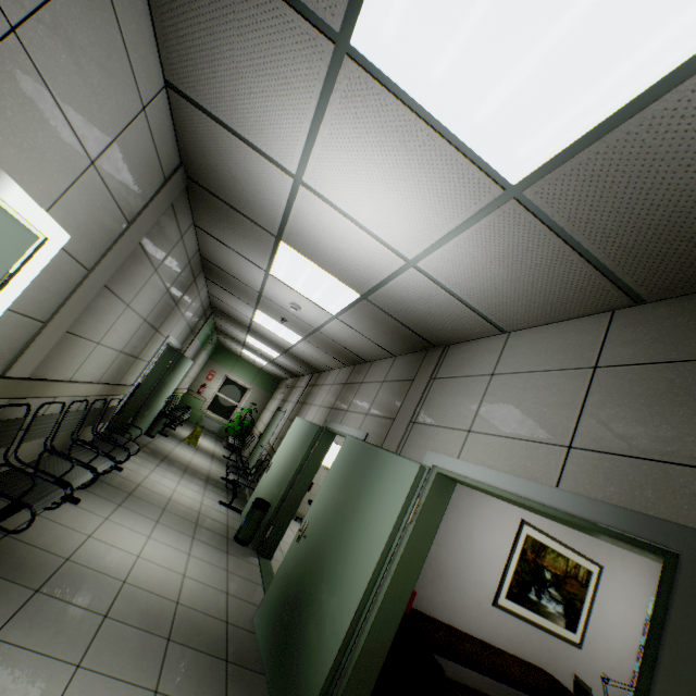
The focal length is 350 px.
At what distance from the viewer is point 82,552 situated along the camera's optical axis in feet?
10.2

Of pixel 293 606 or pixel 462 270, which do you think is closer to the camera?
pixel 462 270

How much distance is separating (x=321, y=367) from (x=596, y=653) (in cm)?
605

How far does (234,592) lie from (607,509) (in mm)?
3881

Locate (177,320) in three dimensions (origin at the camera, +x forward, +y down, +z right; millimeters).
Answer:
(6043, -482, -2955)

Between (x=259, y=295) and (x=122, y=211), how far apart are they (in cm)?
276

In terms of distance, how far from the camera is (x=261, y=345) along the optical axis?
9336 millimetres

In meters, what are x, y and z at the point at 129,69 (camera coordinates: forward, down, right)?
(1.91, -1.53, -1.20)

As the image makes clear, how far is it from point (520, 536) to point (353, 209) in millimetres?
3705

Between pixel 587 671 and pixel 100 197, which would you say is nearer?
pixel 100 197

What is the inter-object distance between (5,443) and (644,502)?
4227 mm

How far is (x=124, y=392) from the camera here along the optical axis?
213 inches

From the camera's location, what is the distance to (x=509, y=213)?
1.81m

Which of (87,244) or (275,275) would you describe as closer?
(87,244)

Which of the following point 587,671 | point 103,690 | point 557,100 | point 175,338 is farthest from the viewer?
point 175,338

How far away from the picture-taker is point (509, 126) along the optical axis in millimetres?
1432

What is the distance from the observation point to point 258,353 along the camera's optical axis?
34.5ft

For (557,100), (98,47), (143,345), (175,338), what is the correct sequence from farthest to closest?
(175,338), (143,345), (98,47), (557,100)

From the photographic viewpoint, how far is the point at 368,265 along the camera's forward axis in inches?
117

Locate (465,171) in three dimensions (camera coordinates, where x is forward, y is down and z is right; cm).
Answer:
(171, -87, 58)

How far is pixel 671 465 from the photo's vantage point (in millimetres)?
1403

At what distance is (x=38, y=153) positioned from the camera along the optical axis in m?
1.70

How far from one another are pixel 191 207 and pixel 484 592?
4.97m
